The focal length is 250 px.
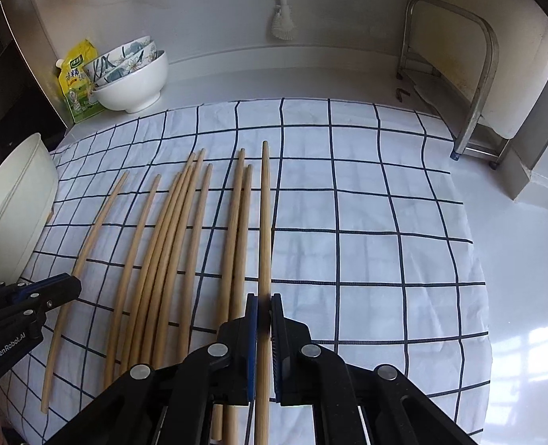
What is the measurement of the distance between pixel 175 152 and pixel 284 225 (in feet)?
0.508

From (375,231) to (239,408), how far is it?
0.510ft

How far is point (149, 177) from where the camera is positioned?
232 millimetres

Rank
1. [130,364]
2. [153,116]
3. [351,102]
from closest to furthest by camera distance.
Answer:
[130,364]
[351,102]
[153,116]

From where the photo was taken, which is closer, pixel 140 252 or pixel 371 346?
pixel 371 346

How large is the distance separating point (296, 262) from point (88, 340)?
183mm

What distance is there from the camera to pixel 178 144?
252 millimetres

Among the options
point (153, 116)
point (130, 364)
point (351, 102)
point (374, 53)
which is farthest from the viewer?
point (374, 53)

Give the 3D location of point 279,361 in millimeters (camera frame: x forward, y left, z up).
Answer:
(71, -2, -45)

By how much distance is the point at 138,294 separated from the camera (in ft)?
0.515

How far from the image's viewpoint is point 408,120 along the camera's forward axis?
203 millimetres

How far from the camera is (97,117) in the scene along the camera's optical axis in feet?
1.235

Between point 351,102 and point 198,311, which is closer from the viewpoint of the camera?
point 198,311

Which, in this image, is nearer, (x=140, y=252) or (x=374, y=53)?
(x=140, y=252)

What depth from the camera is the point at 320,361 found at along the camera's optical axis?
67 mm

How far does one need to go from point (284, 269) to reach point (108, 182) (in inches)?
9.11

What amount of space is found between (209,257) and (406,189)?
17.5cm

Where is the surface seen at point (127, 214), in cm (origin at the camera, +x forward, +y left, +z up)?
(20.7, 14.1, 1.0)

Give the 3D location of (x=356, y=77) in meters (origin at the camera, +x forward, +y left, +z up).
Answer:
(0.331, -0.134, 0.239)

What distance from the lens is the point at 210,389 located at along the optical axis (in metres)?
0.060

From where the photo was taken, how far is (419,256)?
158 millimetres

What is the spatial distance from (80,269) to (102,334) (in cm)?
6.9

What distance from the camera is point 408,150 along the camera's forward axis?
8.28 inches
